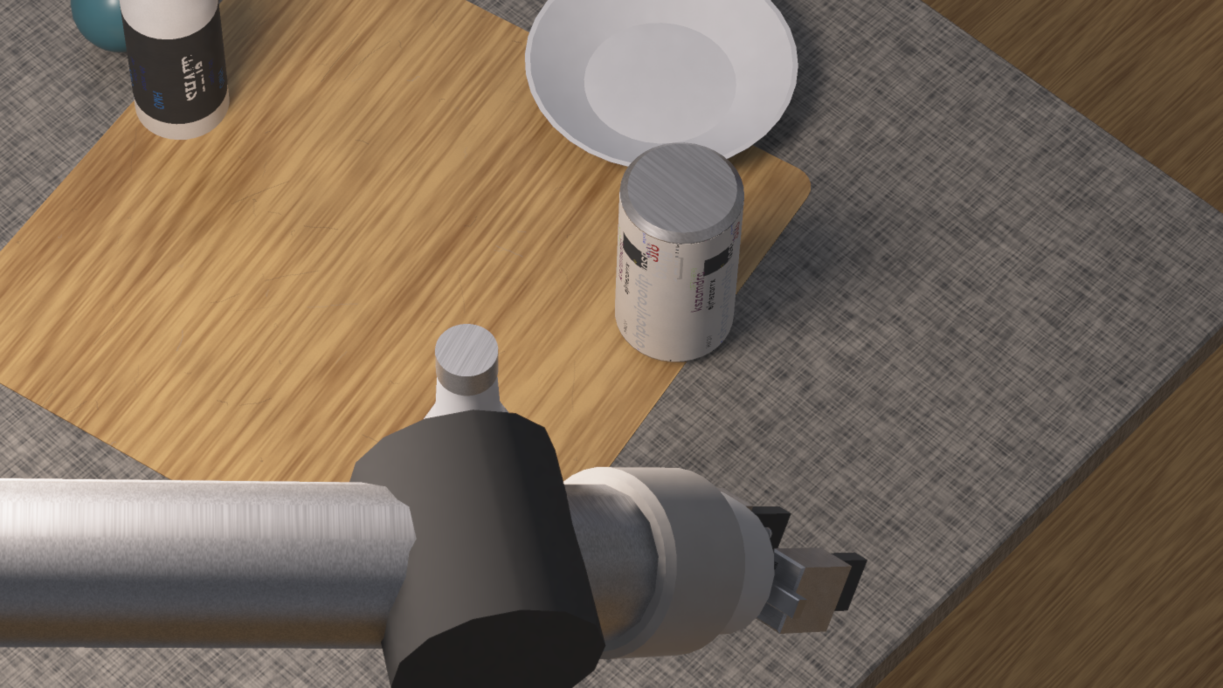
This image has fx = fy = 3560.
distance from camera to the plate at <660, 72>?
6.8 feet
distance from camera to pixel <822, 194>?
6.7 feet
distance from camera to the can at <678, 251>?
6.2 feet
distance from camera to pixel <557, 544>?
4.2 feet
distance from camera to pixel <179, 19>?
6.4 feet
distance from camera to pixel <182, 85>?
6.6 feet
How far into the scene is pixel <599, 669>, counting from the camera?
6.1 feet
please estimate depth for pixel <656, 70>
6.8 feet
